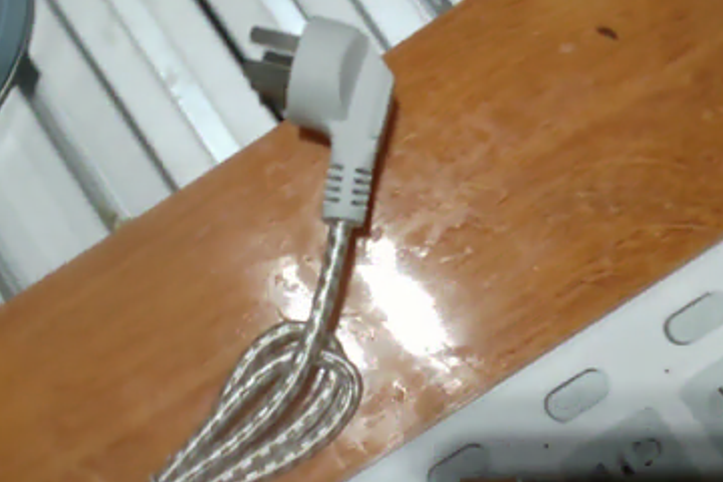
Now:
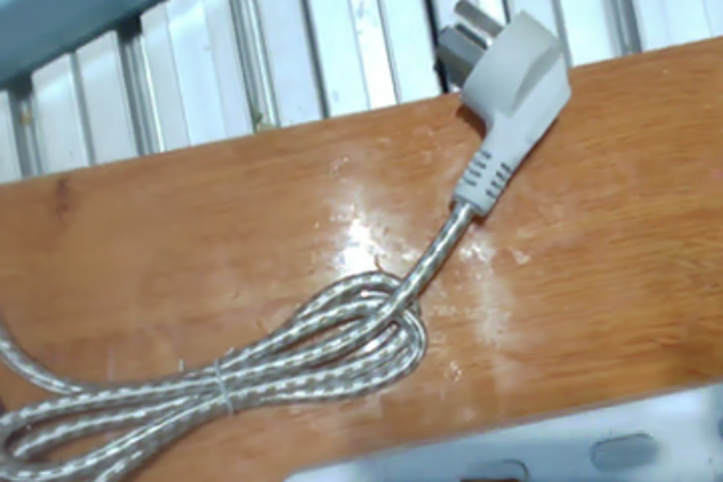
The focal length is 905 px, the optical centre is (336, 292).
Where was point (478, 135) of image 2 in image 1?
[326, 150]
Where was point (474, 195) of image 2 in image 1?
[342, 211]
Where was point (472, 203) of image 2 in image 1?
[344, 219]
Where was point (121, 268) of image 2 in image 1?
[28, 420]
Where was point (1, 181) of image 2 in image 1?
out of view
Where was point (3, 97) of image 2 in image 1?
out of view
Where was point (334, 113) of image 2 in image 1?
[182, 184]
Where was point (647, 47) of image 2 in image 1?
[455, 0]
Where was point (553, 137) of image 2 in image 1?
[402, 122]
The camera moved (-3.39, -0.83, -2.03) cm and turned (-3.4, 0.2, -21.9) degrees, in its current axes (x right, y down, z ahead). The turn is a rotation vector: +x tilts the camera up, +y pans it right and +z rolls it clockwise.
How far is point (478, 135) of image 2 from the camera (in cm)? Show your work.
Same point in image 1: (326, 150)
Lens distortion: small
Without the rotation = (326, 150) rotated by (3.4, -0.2, 21.9) degrees = (387, 102)
Parallax in x = 387 - 478 = -91 px
Pixels from centre = 387 - 336 = 51 px
Depth = (focal length × move right - pixels from centre × move ahead) / parallax = (905 × (-3.39) - 51 × (-2.03)) / (-91) = (-3067.95 - (-103.53)) / (-91) = -2964.42 / (-91) = 32.6 cm
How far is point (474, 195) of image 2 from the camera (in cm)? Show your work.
Same point in image 1: (342, 211)
Lens distortion: small
Without the rotation = (342, 211) rotated by (3.4, -0.2, 21.9) degrees = (379, 165)
Parallax in x = 379 - 474 = -95 px
Pixels from centre = 379 - 336 = 43 px
Depth = (focal length × move right - pixels from centre × move ahead) / parallax = (905 × (-3.39) - 43 × (-2.03)) / (-95) = (-3067.95 - (-87.29)) / (-95) = -2980.66 / (-95) = 31.4 cm
